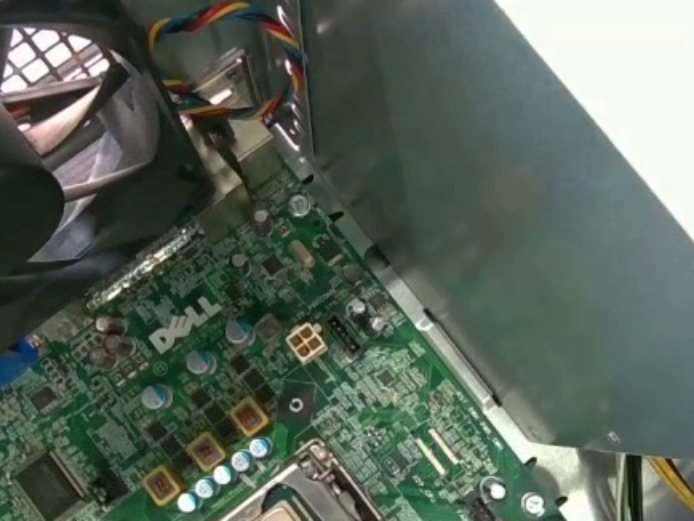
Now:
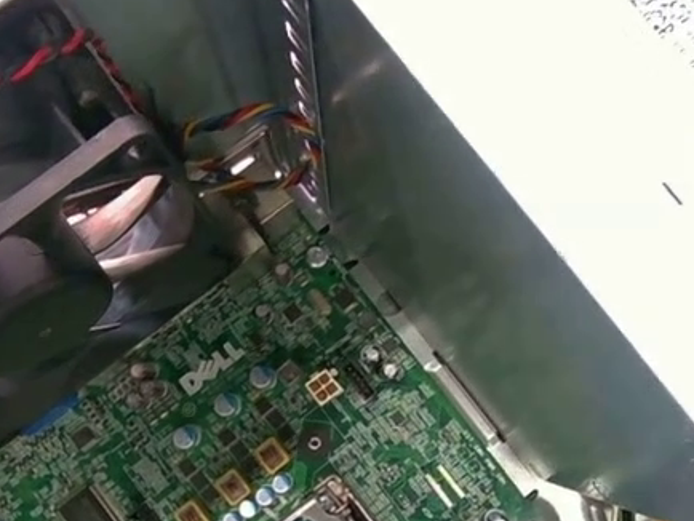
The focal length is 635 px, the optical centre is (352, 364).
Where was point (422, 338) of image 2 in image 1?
[413, 294]
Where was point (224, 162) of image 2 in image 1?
[198, 90]
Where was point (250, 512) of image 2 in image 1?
[225, 478]
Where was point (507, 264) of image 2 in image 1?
[514, 147]
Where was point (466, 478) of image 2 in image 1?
[459, 443]
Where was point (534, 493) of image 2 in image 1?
[533, 460]
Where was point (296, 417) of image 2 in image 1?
[276, 377]
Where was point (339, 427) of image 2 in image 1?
[323, 388]
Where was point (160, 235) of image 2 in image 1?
[123, 155]
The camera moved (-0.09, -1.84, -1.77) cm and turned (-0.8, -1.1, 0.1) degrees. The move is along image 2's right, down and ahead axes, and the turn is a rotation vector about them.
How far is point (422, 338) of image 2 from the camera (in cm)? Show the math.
Match in image 1: (413, 294)
Lens distortion: small
Without the rotation = (413, 294) rotated by (0.8, 1.1, -0.1) degrees = (425, 285)
Parallax in y = 285 - 338 = -53 px
Pixels from centre = 285 - 364 = -79 px
Depth = (focal length * move down - pixels from centre * move ahead) / parallax = (635 * (-1.84) - (-79) * (-1.77)) / (-53) = (-1168.4 - 139.83) / (-53) = -1308.23 / (-53) = 24.7 cm
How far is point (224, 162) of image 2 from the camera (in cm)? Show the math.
Match in image 1: (198, 90)
Lens distortion: small
Without the rotation = (198, 90) rotated by (0.8, 1.1, -0.1) degrees = (209, 81)
Parallax in y = 81 - 162 = -81 px
Pixels from centre = 81 - 364 = -283 px
Depth = (focal length * move down - pixels from centre * move ahead) / parallax = (635 * (-1.84) - (-283) * (-1.77)) / (-81) = (-1168.4 - 500.91) / (-81) = -1669.31 / (-81) = 20.6 cm
